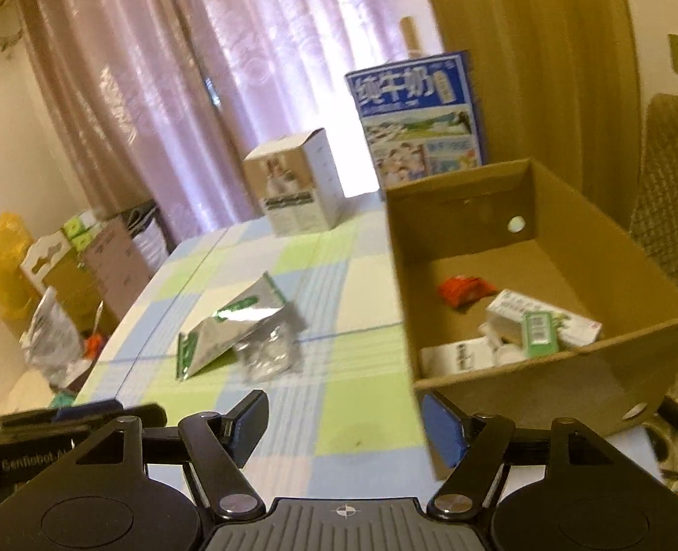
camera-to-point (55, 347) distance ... 40.0 in
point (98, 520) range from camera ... 1.6 in
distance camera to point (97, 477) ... 2.0 in
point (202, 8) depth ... 46.3 in
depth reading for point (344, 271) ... 22.4 in
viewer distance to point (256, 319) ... 17.9 in
